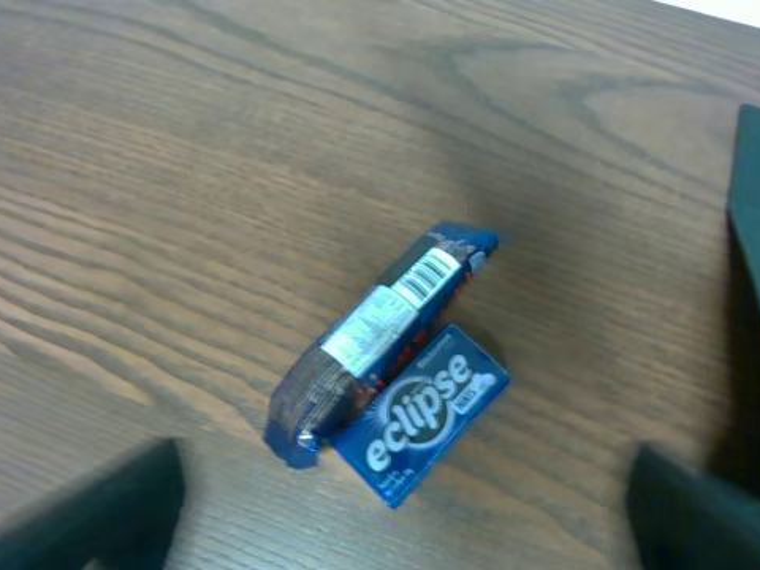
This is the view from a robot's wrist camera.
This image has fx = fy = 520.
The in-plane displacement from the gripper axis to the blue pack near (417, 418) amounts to 7 mm right and 76 mm down.
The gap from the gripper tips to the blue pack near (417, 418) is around 127 mm.
